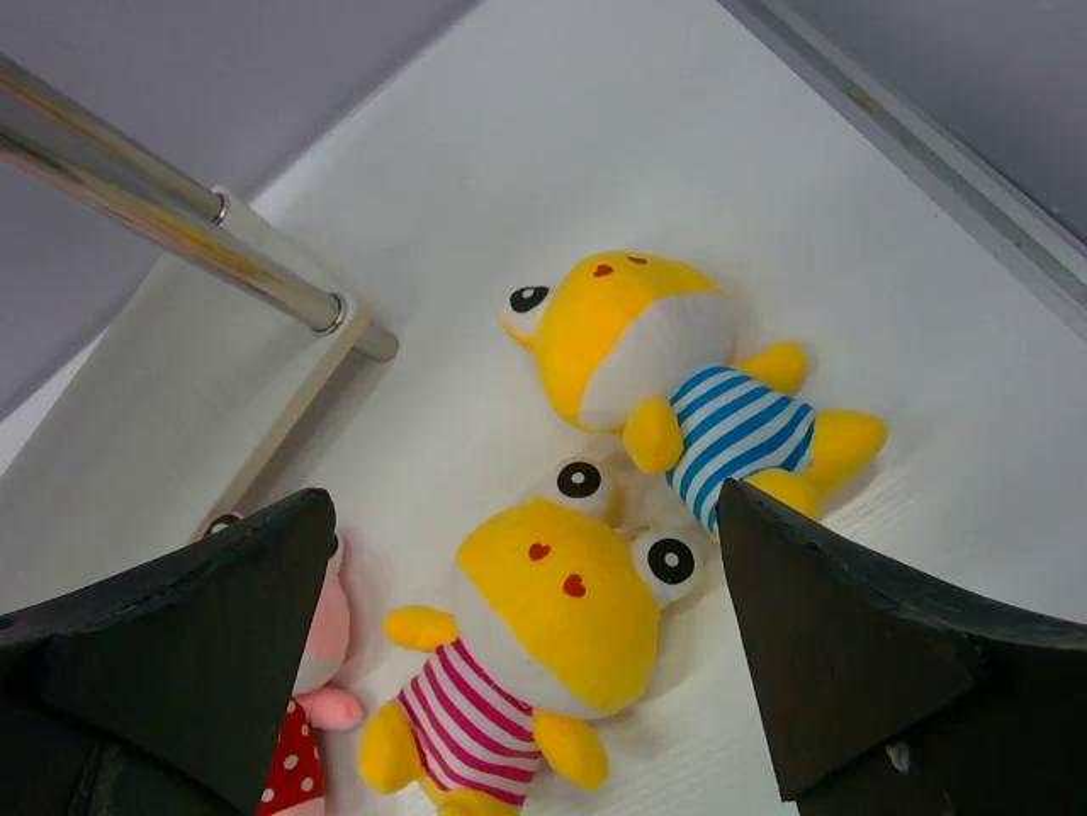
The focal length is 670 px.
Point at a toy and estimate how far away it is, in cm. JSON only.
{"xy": [629, 340], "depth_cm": 33.0}
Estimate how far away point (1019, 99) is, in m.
0.344
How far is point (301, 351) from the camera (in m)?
0.438
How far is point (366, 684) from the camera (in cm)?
43.1
